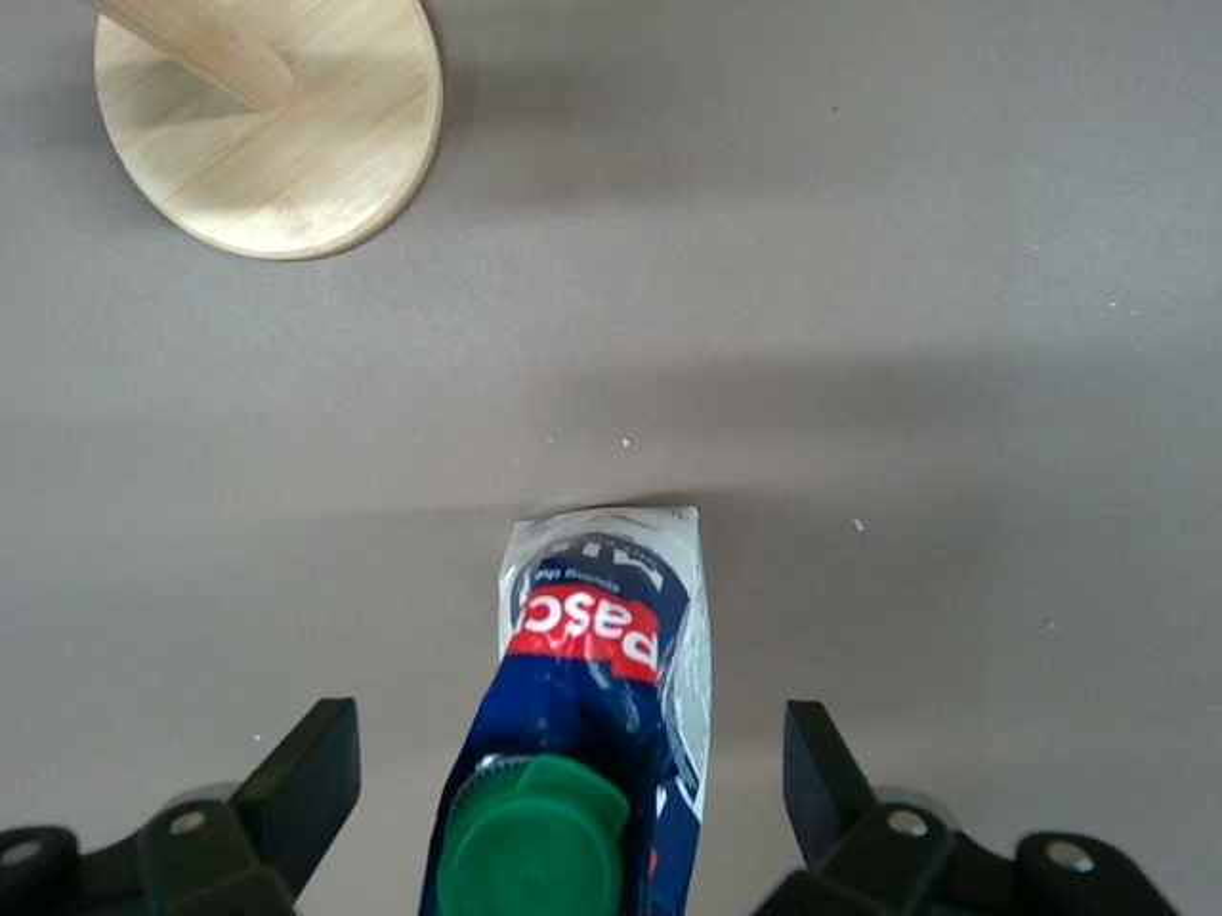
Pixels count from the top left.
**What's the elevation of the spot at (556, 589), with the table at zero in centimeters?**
15.3

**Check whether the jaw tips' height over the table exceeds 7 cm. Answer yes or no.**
yes

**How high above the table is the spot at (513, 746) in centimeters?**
17.9

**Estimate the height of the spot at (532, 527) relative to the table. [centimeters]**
0.0

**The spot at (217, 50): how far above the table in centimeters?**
5.6

